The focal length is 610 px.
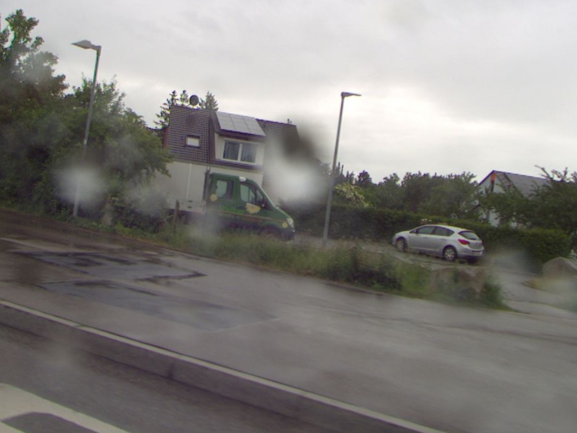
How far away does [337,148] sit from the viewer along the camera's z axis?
19099mm

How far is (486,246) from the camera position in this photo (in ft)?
97.5

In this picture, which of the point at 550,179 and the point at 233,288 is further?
the point at 550,179

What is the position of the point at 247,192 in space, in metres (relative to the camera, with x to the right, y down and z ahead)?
(-1.46, -0.79, 21.24)

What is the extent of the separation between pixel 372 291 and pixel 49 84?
1427 centimetres

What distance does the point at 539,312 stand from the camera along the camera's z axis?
39.0 feet

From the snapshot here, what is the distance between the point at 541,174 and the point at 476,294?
2442 centimetres

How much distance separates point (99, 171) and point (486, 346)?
13.6 m

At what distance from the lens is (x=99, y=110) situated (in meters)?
17.3

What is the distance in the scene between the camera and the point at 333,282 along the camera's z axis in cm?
1121

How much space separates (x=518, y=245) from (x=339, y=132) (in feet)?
43.3

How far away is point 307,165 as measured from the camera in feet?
140

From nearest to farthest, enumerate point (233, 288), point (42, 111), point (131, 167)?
point (233, 288)
point (42, 111)
point (131, 167)

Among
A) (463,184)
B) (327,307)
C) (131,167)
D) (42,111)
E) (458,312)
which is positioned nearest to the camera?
(327,307)

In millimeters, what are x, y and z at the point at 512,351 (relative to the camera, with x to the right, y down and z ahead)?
(2329, 1365, 6743)

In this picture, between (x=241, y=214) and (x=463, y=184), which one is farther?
(x=463, y=184)

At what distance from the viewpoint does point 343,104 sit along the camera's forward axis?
1907 cm

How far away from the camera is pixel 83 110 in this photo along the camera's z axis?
682 inches

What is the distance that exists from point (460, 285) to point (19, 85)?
1362 cm

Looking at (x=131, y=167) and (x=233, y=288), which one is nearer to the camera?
(x=233, y=288)

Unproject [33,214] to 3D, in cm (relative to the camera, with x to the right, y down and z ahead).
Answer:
(-705, -5, 1635)

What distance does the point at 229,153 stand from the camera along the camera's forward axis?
133ft

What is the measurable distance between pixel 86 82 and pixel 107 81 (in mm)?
598
